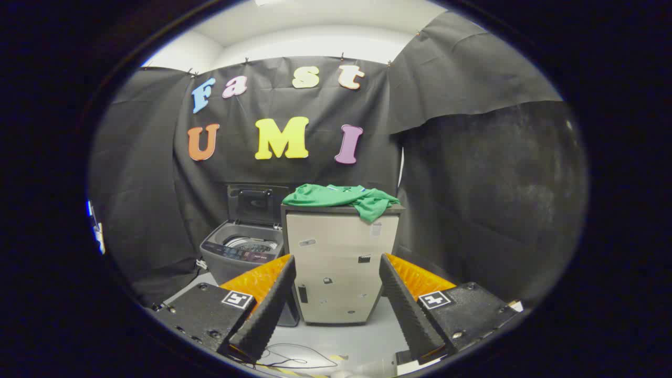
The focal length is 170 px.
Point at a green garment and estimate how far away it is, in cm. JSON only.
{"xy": [341, 198], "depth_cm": 51.9}
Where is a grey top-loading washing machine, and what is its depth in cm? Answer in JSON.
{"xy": [243, 252], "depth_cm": 60.5}
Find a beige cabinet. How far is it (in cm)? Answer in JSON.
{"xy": [339, 262], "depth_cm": 57.2}
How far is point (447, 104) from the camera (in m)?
0.510
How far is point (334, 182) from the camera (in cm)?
112.1
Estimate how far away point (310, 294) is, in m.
0.631
